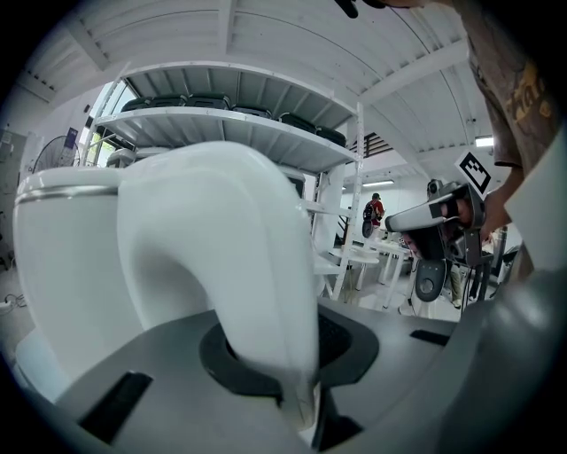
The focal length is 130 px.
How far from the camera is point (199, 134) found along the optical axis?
0.767 meters

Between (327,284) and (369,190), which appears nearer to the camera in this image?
(327,284)

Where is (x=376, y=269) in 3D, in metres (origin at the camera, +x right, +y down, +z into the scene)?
(2.107, 0.958, 2.642)

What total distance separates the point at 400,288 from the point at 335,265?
220.2 cm

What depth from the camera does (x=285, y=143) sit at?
0.842 metres

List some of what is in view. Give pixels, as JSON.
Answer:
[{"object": "handle", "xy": [238, 266]}]

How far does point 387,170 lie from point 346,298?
12.086ft

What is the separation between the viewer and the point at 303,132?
27.43 inches

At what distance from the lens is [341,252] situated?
3.826ft

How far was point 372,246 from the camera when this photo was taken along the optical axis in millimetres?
1767

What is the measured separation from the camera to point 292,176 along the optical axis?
0.901 m

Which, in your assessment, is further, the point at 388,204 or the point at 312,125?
the point at 388,204

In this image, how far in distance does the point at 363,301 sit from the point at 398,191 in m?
3.650

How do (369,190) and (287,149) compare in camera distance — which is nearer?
(287,149)

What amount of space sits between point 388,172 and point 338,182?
3.379m

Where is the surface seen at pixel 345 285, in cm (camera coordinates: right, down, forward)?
(100.0, 94.8, 198.5)

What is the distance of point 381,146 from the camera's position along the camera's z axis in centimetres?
297.3

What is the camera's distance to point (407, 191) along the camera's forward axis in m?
3.045
